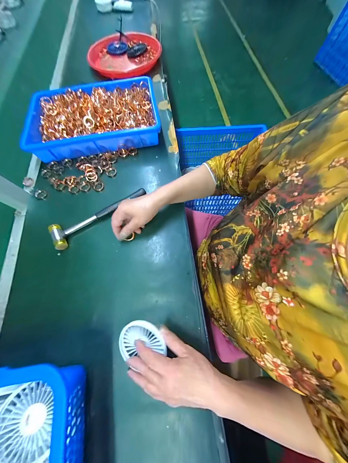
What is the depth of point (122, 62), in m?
0.584
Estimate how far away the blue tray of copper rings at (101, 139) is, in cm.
45.6
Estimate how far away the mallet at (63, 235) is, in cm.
37.5
